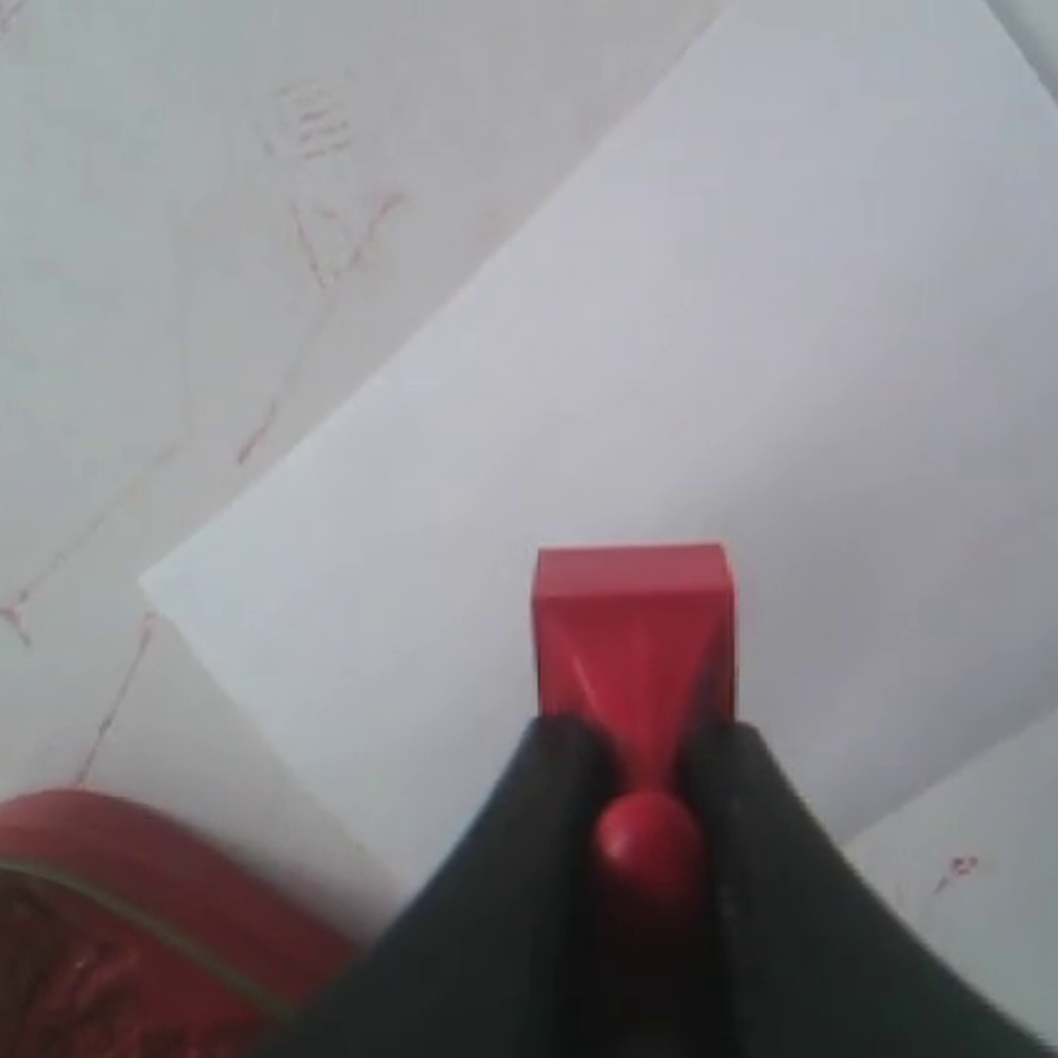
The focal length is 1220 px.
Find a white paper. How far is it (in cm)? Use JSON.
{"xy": [840, 399], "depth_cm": 17.2}
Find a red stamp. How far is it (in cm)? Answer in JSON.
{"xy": [633, 638], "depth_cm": 11.2}
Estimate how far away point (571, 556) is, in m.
0.128
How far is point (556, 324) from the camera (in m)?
0.170
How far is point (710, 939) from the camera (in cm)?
10.2
